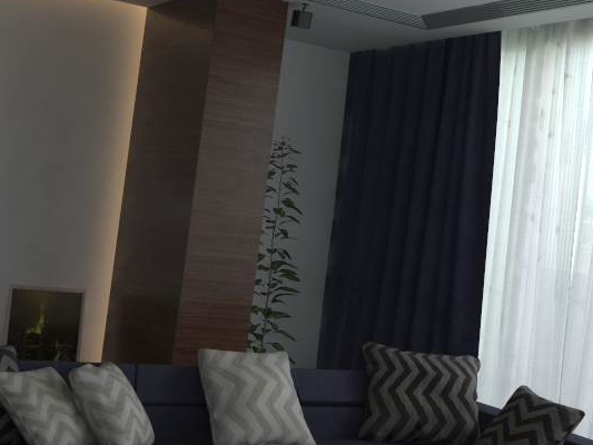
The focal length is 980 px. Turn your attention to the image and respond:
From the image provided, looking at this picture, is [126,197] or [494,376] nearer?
[494,376]

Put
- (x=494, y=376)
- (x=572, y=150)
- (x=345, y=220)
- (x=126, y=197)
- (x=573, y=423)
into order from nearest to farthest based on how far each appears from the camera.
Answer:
(x=573, y=423), (x=572, y=150), (x=494, y=376), (x=126, y=197), (x=345, y=220)

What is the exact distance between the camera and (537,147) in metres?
5.64

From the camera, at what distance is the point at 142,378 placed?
4272 mm

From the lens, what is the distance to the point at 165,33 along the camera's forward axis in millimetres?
5971

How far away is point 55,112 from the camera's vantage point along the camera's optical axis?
20.1 ft

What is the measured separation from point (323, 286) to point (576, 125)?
244 centimetres

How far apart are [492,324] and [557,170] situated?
0.98 meters

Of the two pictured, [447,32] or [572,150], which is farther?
[447,32]

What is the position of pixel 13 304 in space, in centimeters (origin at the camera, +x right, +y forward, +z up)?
(-175, 607, -50)

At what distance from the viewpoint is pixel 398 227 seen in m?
6.45

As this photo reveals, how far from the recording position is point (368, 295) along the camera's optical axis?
6.65 m

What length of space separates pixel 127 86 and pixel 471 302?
2.58 meters

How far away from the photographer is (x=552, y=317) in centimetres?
542

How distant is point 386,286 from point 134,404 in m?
2.80

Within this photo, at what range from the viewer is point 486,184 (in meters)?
5.82

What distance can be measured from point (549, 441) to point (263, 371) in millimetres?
1259

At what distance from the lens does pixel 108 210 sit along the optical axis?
637 cm

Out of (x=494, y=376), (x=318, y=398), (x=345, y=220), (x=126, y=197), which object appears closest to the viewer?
(x=318, y=398)

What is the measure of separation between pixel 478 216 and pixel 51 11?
2929mm

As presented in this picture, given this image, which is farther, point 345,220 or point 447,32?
point 345,220

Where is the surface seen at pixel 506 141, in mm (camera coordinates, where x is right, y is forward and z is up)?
(1229, 5778, 474)

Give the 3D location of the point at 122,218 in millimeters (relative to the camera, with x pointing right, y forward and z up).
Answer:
(-1105, 6235, 26)
